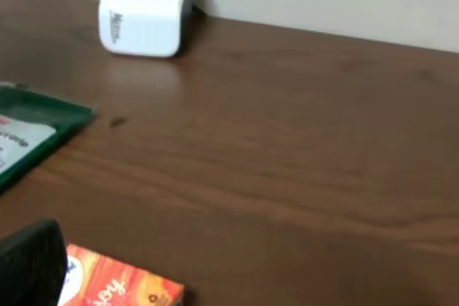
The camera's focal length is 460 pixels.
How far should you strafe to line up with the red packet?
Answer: left by 0.083m
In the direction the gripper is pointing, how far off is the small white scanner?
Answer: 0.406m
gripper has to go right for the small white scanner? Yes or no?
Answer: no
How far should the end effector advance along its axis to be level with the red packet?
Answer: 0.087m
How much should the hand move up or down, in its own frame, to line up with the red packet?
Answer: down by 0.114m
